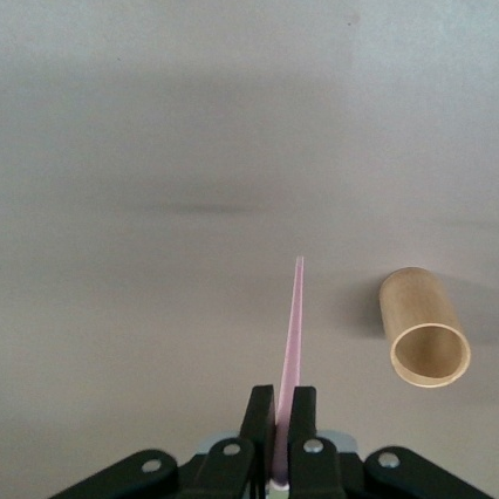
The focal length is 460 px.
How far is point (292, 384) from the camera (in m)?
0.176
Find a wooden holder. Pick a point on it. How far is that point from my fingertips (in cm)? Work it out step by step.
Where the fingertips would meet: at (284, 408), depth ≈ 16.4 cm
Wooden holder: at (430, 349), depth ≈ 52.1 cm
Forward = object depth - fingertip depth = 52.1 - 16.4 = 35.7 cm
Right of the fingertips ≈ 14.4 cm
Down from the fingertips ≈ 6.3 cm
Straight-line distance = √(forward² + right² + down²) = √(35.7² + 14.4² + 6.3²) = 39.0 cm
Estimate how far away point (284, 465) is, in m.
0.136
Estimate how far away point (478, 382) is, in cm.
62.7
